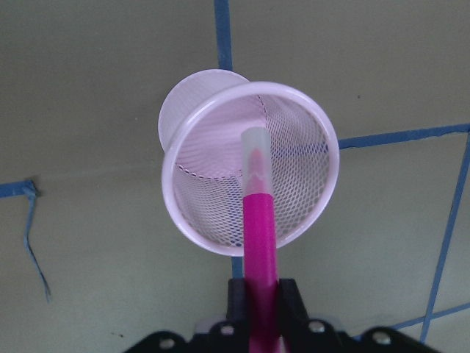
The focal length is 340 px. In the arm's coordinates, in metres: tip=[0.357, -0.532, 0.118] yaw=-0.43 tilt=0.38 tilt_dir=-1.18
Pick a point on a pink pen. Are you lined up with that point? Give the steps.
Pink pen: at (259, 220)
Going straight down, the gripper lands at: (261, 299)
Error right in the picture ≈ 0.003 m
Error up in the picture ≈ 0.036 m
Picture right, in the arm's axes = (cos(yaw), sin(yaw)) = (cos(-0.43), sin(-0.43)) = (0.909, -0.417)
Picture up, in the arm's axes = (-sin(yaw), cos(yaw)) = (0.417, 0.909)
Move = error right × picture right + error up × picture up = 0.003 × (0.909, -0.417) + 0.036 × (0.417, 0.909) = (0.018, 0.031) m
New position = tip + move = (0.357, -0.532) + (0.018, 0.031) = (0.375, -0.501) m
Distance to move = √(0.018² + 0.031²) = 0.036 m
Lined up (within 0.02 m)? 0.036 ≥ 0.02, so no
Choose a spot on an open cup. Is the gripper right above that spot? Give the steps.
Open cup: at (205, 184)
Going straight down, the gripper lands at: (261, 299)
Error right in the picture ≈ -0.003 m
Error up in the picture ≈ 0.016 m
Picture right, in the arm's axes = (cos(yaw), sin(yaw)) = (cos(-0.43), sin(-0.43)) = (0.909, -0.417)
Picture up, in the arm's axes = (-sin(yaw), cos(yaw)) = (0.417, 0.909)
Move = error right × picture right + error up × picture up = -0.003 × (0.909, -0.417) + 0.016 × (0.417, 0.909) = (0.004, 0.016) m
New position = tip + move = (0.357, -0.532) + (0.004, 0.016) = (0.361, -0.516) m
Distance to move = √(0.004² + 0.016²) = 0.016 m
Lined up (within 0.02 m)? 0.016 < 0.02, so yes
